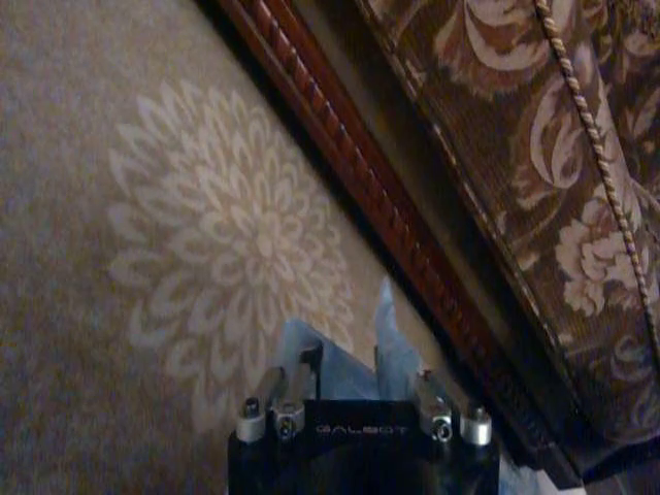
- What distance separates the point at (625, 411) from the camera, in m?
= 0.742
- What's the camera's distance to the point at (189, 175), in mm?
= 459
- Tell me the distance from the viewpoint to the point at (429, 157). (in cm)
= 58.3
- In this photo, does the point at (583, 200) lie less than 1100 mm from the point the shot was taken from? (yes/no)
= yes
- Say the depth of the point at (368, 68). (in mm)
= 525
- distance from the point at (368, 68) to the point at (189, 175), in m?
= 0.295
